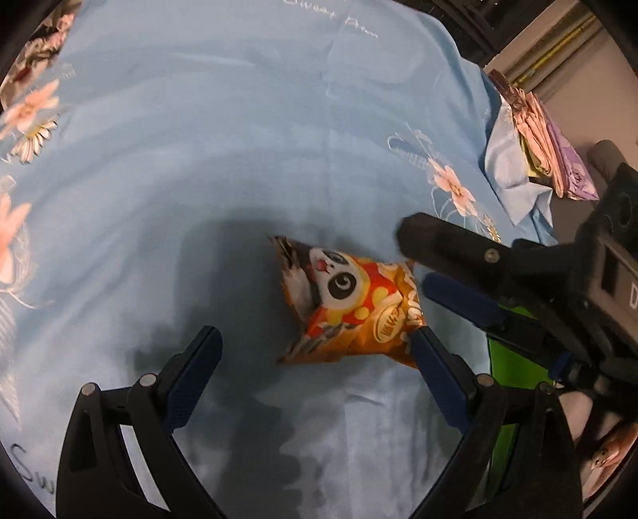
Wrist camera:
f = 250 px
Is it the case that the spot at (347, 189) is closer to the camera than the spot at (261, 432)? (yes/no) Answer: no
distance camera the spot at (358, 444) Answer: approx. 4.5 inches
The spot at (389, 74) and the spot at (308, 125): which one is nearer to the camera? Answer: the spot at (308, 125)
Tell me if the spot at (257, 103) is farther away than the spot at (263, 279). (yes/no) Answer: yes
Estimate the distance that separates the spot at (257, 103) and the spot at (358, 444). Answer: approx. 11.5 inches
